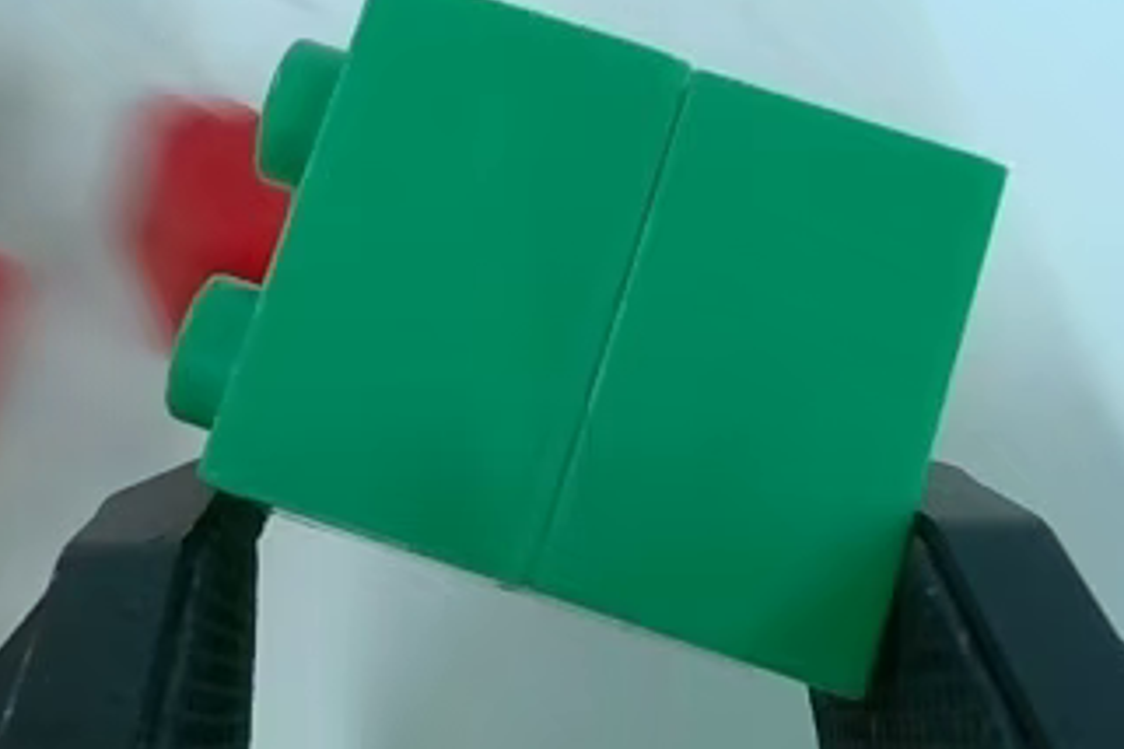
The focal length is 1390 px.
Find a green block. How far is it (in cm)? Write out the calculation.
Position in the image: (740, 495)
Opposite edges: (695, 642), (862, 122)
Apparent size = √((862 - 695)² + (642 - 122)²) = 546 px
Real size ≈ 3.3 cm
Depth = focal length × real size / apparent size = 1390 × 3.3 / 546 = 8.4 cm
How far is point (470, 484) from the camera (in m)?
0.079
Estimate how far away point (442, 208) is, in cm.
8.2
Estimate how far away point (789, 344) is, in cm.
8.1
